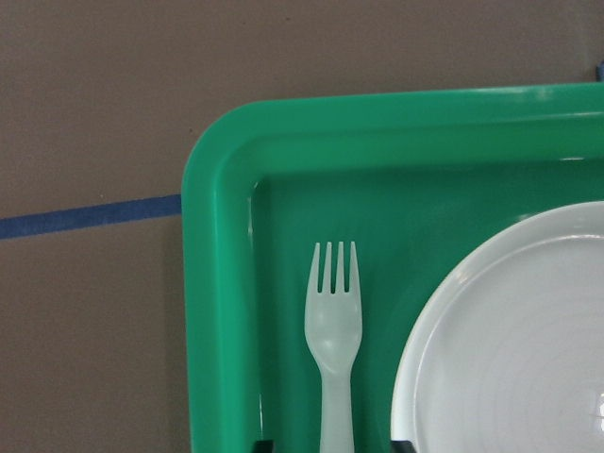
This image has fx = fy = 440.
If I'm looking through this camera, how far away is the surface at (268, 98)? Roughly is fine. 8 inches
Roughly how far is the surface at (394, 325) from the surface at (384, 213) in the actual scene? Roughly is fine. 2 inches
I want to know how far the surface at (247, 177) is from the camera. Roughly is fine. 8 inches
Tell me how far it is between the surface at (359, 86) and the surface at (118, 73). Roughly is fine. 5 inches
